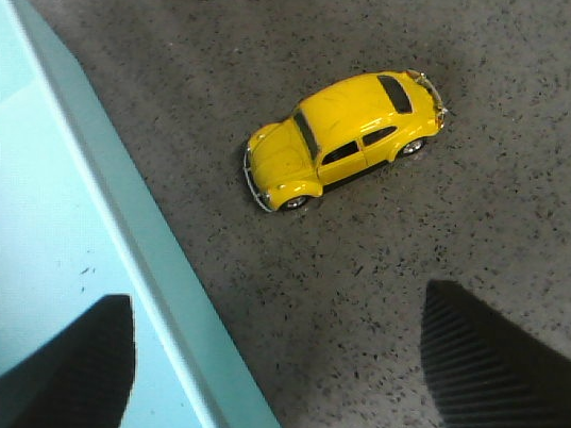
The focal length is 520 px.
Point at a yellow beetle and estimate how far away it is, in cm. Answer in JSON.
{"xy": [370, 119], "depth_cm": 25.6}
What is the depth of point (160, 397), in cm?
26.4
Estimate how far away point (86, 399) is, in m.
0.086
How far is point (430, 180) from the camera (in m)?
0.275
